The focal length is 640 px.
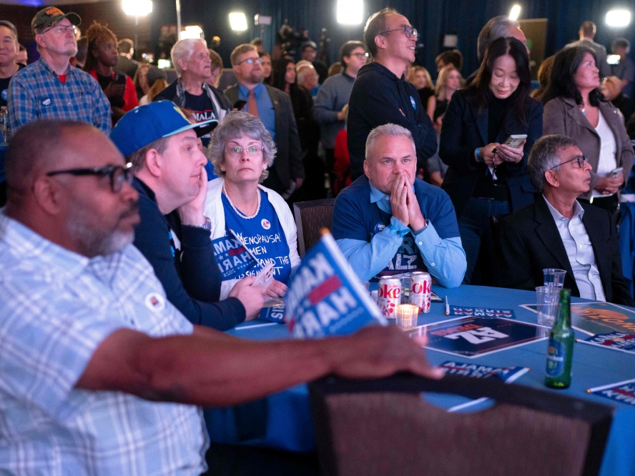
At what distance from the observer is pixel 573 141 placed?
307 cm

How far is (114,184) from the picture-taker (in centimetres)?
126

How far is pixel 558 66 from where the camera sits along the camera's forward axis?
3988 millimetres

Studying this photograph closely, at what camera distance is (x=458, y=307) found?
218 cm

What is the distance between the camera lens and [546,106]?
13.1 feet

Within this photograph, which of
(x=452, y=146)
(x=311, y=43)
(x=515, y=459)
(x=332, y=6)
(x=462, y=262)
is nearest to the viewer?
(x=515, y=459)

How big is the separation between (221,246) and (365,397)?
62.9 inches

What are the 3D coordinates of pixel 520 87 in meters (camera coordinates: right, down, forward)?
(1.13, -0.84, 3.57)

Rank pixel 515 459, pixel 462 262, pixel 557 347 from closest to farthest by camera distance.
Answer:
pixel 515 459 → pixel 557 347 → pixel 462 262

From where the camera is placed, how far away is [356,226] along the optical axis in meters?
2.67

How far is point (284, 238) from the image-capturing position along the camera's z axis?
2.75 metres

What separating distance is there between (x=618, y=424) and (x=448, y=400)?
356 mm

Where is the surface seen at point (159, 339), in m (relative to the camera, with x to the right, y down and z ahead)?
(-0.25, 0.16, 1.03)

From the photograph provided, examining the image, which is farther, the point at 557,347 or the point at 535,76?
the point at 535,76

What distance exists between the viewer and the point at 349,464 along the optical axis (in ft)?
3.45

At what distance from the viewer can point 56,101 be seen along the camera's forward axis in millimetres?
3916

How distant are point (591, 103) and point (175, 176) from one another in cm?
307

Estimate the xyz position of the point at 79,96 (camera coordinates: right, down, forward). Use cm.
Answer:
(-150, -89, 402)

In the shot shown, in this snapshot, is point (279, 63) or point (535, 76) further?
point (535, 76)

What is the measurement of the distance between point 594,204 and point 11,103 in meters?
3.69

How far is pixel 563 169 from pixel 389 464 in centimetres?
228

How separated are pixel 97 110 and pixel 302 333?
11.6 feet

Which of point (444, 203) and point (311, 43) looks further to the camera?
point (311, 43)
